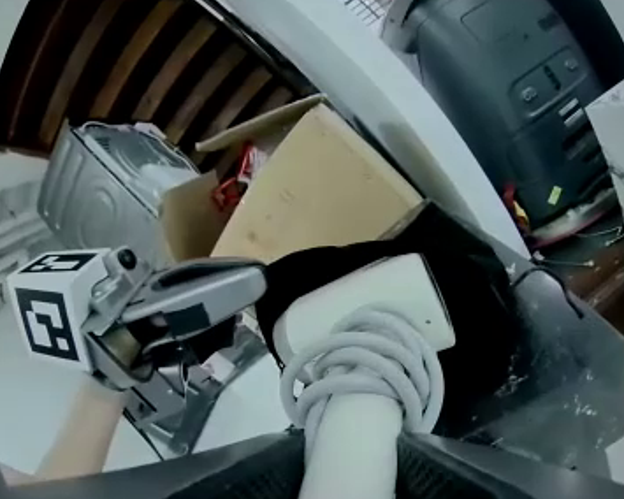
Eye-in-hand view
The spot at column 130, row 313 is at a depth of 16.4 centimeters.
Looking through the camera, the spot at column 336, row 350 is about 9.8 centimeters away.
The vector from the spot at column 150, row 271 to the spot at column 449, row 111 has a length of 99.4 centimeters.
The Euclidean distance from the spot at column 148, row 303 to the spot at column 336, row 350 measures 14.3 centimeters.
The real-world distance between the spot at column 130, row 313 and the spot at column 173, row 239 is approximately 55.4 centimeters.
